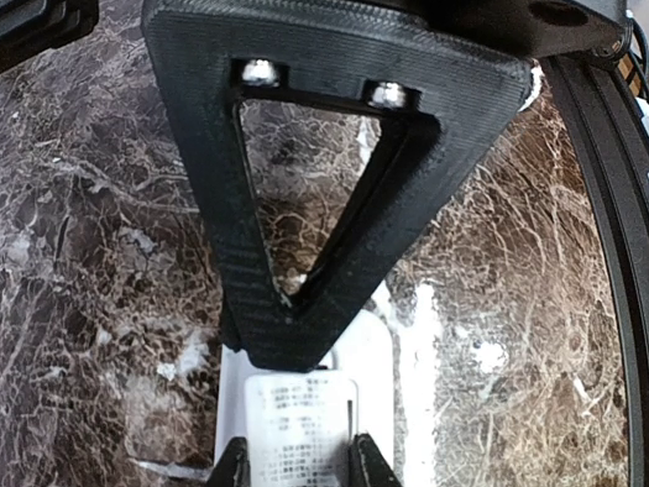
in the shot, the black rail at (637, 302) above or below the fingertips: above
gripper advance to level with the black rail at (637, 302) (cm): 6
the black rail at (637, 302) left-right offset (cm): 15 to the right
